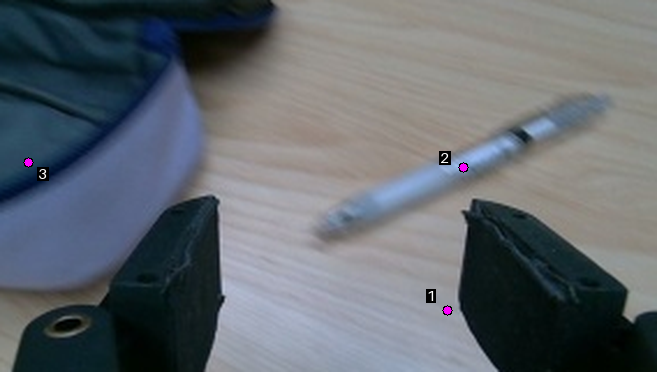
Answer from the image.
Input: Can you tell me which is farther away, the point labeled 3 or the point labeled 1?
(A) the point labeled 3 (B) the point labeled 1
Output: A
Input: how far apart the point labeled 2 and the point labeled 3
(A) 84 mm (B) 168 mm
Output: B
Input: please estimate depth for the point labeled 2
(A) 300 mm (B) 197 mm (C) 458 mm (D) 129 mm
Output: B
